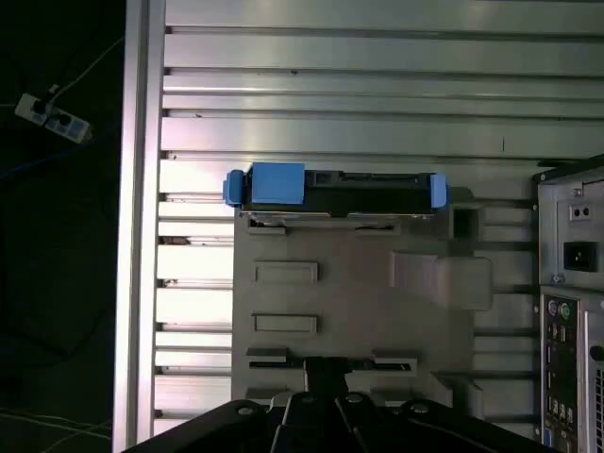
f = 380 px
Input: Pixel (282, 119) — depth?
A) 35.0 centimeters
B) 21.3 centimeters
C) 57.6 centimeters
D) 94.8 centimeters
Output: A
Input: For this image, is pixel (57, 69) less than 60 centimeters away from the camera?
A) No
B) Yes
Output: A
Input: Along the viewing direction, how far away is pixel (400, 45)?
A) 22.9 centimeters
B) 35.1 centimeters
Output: B
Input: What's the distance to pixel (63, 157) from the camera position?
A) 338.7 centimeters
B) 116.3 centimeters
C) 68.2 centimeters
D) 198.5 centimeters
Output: B
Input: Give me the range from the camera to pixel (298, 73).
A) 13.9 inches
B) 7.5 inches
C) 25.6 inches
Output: A
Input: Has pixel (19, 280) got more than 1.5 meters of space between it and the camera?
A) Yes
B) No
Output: B
